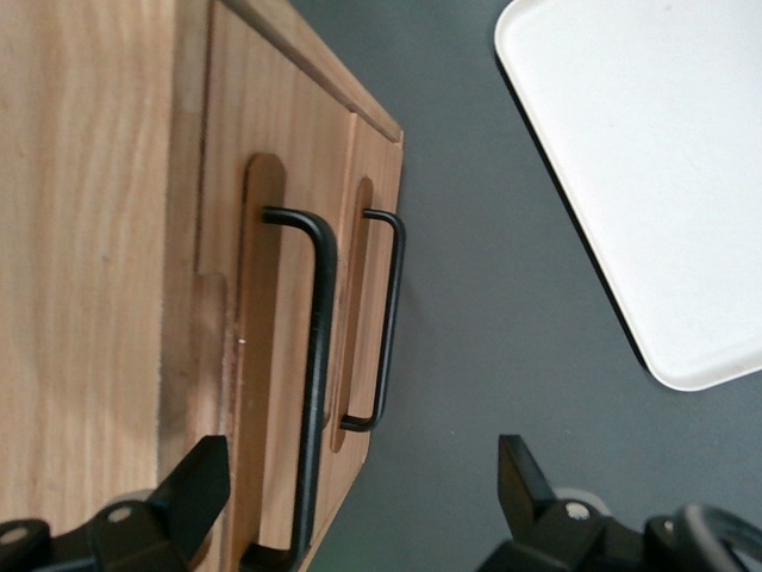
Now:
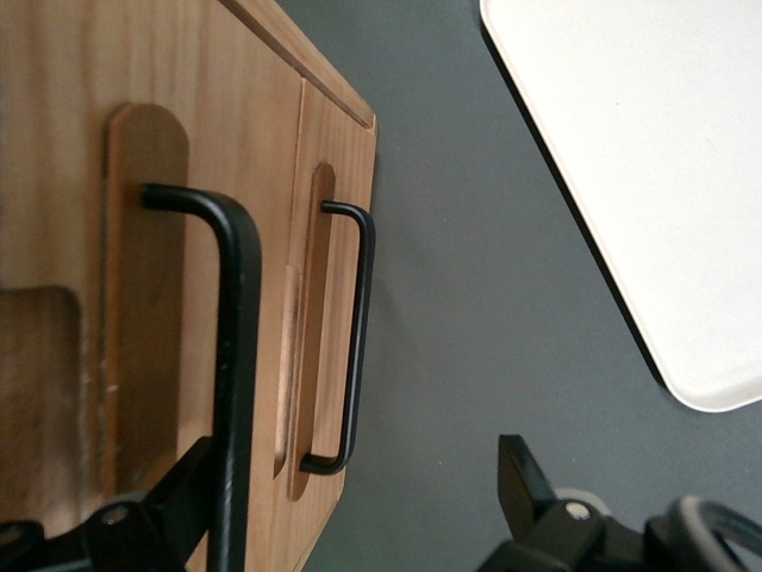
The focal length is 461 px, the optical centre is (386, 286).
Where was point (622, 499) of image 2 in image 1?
[609, 466]
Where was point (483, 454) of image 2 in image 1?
[490, 425]
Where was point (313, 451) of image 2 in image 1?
[349, 413]
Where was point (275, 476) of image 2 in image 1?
[323, 428]
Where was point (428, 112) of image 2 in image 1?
[447, 129]
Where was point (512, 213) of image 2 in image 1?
[519, 218]
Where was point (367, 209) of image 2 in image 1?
[396, 214]
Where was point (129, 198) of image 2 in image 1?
[257, 216]
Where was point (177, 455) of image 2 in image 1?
[269, 397]
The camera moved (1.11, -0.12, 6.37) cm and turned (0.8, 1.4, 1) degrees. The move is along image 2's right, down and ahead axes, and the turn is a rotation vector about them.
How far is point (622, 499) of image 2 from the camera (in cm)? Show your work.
Match in image 1: (609, 466)
Lens distortion: small
Corrected for the turn = (609, 466) rotated by (-0.8, -1.4, -1) degrees = (600, 468)
Shift in y = 468 - 499 = -31 px
Pixels from centre = 468 - 286 = 182 px
Depth = (focal length * move down - pixels from centre * move ahead) / shift = (461 * (-0.12) - 182 * 6.37) / (-31) = (-55.32 - 1159.34) / (-31) = -1214.66 / (-31) = 39.2 cm
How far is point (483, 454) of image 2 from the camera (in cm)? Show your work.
Match in image 1: (490, 425)
Lens distortion: small
Corrected for the turn = (490, 425) rotated by (-0.8, -1.4, -1) degrees = (481, 430)
Shift in y = 430 - 454 = -24 px
Pixels from centre = 430 - 286 = 144 px
Depth = (focal length * move down - pixels from centre * move ahead) / shift = (461 * (-0.12) - 144 * 6.37) / (-24) = (-55.32 - 917.28) / (-24) = -972.6 / (-24) = 40.5 cm
